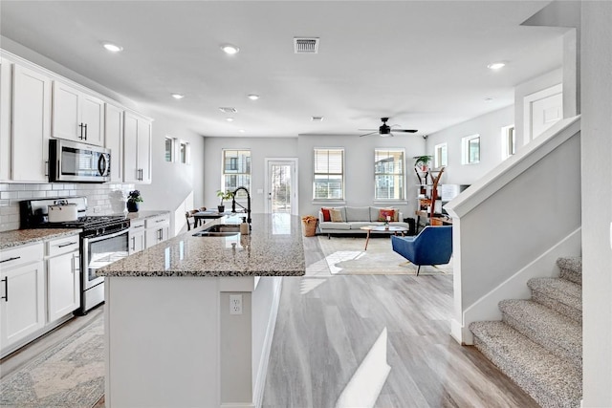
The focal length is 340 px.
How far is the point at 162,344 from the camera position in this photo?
1.71 metres

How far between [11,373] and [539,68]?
18.8 feet

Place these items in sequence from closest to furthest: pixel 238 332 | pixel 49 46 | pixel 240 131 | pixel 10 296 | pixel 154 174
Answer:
pixel 238 332 < pixel 10 296 < pixel 49 46 < pixel 154 174 < pixel 240 131

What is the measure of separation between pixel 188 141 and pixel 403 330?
679 centimetres

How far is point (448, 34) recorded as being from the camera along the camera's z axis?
10.2 feet

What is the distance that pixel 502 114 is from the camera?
6117mm

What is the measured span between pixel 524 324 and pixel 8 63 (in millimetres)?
4377

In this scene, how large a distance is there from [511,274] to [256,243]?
6.75 feet

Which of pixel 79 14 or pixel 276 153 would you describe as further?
pixel 276 153

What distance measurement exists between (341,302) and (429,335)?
1.06 m

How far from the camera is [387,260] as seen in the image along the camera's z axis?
19.1 ft

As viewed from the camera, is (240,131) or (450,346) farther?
(240,131)

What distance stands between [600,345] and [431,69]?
11.2 feet

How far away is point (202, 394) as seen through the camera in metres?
1.72

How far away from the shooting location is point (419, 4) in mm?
2570

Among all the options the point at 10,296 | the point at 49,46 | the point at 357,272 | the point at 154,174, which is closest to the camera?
the point at 10,296

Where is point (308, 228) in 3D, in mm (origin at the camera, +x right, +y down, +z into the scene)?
(60, 623, 8602)

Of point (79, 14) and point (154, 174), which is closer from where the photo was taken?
point (79, 14)

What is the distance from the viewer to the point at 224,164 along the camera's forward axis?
959cm

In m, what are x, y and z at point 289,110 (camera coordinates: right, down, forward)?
(-0.30, -1.69, 6.21)

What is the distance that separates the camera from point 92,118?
12.6 ft

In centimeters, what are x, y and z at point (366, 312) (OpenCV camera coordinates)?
(60, 108, 341)

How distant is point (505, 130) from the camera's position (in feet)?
20.0
